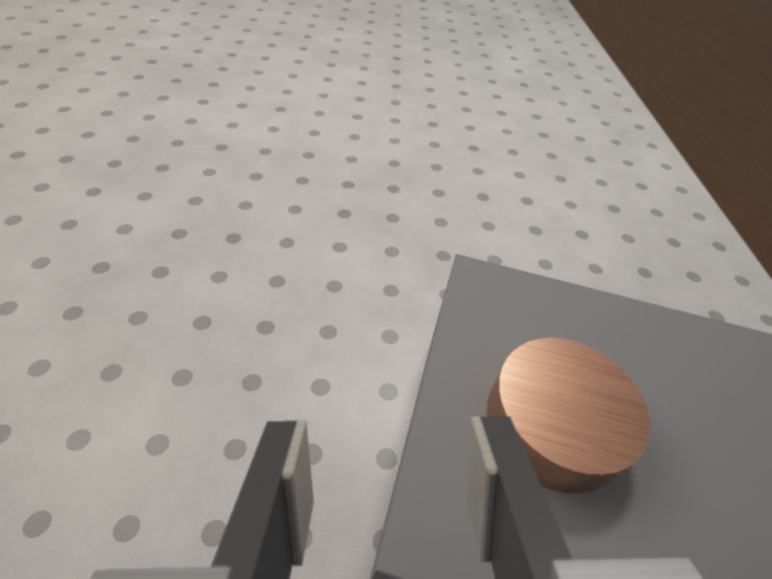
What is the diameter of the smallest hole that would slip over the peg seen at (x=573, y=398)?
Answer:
4.6 cm
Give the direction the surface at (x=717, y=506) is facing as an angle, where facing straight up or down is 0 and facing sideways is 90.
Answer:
0 deg
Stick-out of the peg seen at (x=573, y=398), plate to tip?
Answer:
1.6 cm
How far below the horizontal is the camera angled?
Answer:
48 deg
